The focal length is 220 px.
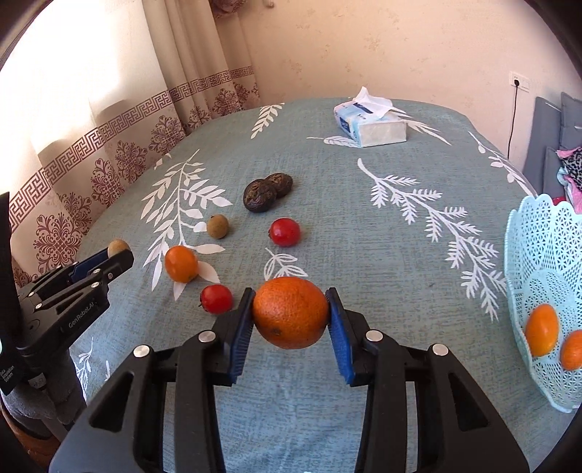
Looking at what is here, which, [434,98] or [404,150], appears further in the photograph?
[434,98]

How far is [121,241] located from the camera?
0.176 meters

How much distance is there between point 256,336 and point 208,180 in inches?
11.11

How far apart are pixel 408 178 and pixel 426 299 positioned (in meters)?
0.175

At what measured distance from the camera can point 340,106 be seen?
379 millimetres

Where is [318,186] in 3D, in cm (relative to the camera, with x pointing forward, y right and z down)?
(28.5, 4.0, -6.8)

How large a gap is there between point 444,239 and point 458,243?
0.055ft

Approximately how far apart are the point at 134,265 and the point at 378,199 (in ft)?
1.071

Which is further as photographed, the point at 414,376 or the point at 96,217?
the point at 96,217

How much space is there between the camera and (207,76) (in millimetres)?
654

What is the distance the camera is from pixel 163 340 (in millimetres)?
171

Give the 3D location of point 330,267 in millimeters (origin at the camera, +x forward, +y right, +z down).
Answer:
(199, 38, 26)

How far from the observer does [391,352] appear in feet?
0.208

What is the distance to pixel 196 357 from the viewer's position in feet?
0.206

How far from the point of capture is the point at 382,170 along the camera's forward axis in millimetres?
280

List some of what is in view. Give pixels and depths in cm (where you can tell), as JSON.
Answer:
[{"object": "tissue box", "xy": [371, 124], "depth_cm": 30.5}, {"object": "pale blue lattice basket", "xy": [546, 255]}]

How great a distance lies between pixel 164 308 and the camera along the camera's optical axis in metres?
0.197

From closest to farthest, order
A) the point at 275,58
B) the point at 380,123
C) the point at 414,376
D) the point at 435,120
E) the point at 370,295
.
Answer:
1. the point at 414,376
2. the point at 370,295
3. the point at 380,123
4. the point at 435,120
5. the point at 275,58
